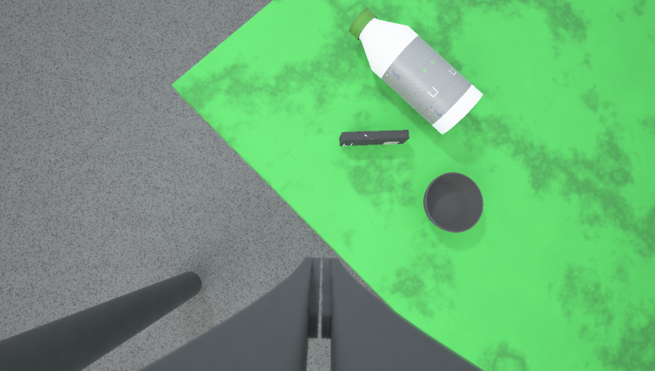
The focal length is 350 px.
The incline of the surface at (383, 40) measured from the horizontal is 38 deg.
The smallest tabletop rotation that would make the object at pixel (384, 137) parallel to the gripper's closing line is 5 deg.
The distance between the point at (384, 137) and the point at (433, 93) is 0.06 m.
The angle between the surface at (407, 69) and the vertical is 51 deg.
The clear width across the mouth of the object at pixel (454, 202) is 0.06 m.
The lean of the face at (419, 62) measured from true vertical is 78 deg.
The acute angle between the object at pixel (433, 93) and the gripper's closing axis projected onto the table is 41 deg.
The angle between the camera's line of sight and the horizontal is 80 deg.
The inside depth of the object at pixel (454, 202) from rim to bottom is 0.02 m.
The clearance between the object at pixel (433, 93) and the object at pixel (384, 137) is 0.02 m.
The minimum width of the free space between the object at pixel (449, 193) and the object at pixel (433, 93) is 0.04 m.
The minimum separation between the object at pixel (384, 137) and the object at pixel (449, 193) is 0.05 m.
